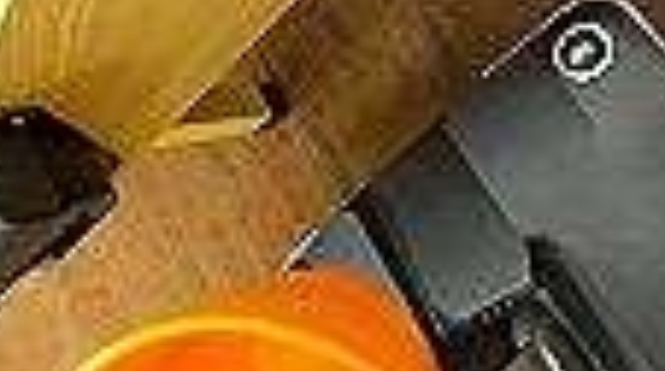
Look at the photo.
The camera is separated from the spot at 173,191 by 148 centimetres.
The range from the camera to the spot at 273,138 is 120 centimetres.
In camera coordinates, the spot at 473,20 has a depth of 87 centimetres.
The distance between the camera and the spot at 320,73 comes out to 108 centimetres.
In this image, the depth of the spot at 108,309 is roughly 188 centimetres.
